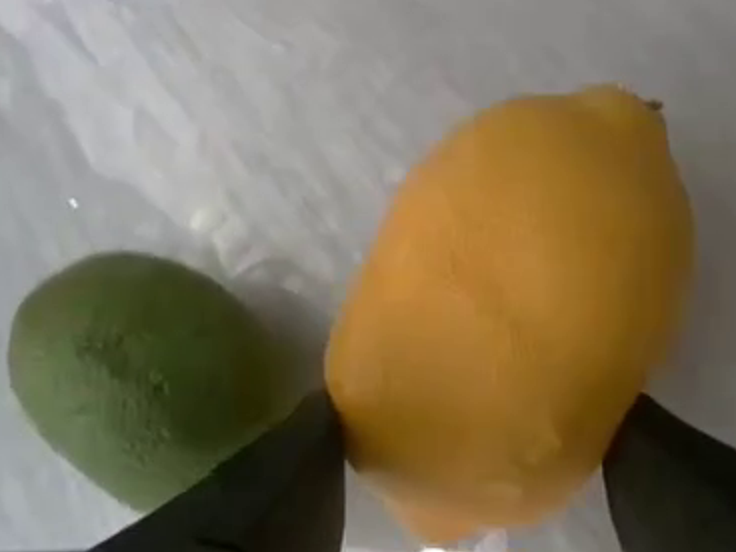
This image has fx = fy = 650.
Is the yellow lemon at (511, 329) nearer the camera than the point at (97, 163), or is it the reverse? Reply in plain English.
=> That would be the yellow lemon at (511, 329).
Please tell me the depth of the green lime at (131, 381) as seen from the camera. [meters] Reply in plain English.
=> Maybe 0.11 meters.
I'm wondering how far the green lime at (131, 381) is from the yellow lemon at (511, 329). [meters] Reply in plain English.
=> Estimated: 0.06 meters.
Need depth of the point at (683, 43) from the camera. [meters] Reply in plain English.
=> 0.13 meters, roughly.
